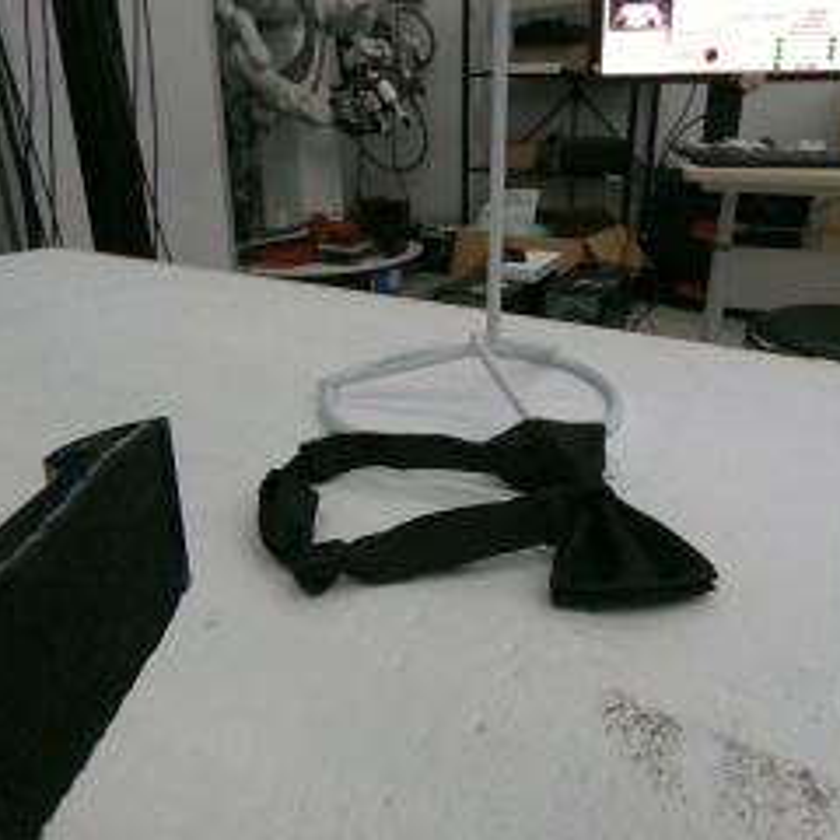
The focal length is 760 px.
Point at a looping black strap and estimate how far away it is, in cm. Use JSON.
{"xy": [624, 565], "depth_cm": 21.6}
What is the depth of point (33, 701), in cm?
6.3
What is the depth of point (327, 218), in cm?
306.0
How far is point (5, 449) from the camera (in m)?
0.30
